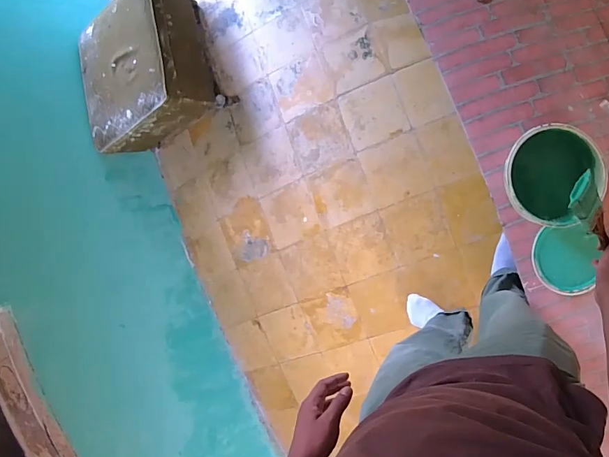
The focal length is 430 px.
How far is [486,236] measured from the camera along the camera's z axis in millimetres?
1259

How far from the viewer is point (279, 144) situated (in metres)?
1.54

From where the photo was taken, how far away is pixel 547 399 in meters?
0.39

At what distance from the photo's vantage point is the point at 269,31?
4.877ft

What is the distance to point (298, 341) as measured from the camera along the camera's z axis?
1.59 meters

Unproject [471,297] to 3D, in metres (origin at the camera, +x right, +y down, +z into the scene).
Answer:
(0.538, 0.220, 1.303)

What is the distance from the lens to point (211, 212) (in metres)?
1.68

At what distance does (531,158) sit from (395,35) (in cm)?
68.7

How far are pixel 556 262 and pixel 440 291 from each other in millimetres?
560

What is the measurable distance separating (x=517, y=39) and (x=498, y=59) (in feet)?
0.21

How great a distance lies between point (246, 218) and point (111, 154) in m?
0.61

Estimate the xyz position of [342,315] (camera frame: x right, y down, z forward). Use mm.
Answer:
(134, 306, 1495)

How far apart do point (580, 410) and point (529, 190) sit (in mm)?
576

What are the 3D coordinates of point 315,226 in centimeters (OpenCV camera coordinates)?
(3.9, -0.6, 150.1)

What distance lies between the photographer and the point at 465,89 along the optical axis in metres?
0.86

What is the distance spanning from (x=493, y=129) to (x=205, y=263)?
4.093ft

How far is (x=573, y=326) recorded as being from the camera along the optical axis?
834 millimetres

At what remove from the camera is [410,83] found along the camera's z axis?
128.5cm
